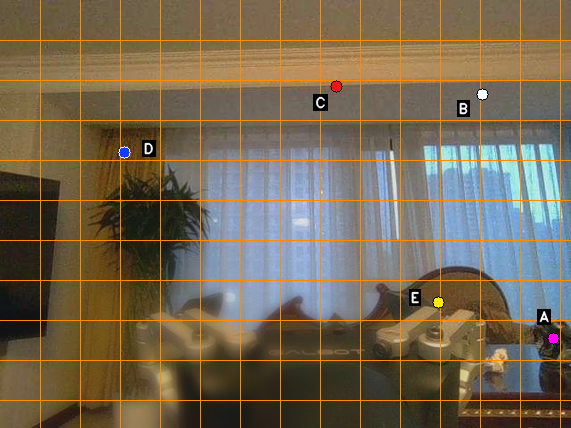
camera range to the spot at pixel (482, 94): 7.9 feet.
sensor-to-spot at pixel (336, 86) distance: 7.5 feet.
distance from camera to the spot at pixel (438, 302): 7.2 feet.
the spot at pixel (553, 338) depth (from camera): 2.8 feet.
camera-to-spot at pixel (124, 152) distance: 9.9 feet.
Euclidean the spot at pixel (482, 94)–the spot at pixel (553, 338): 6.8 feet.
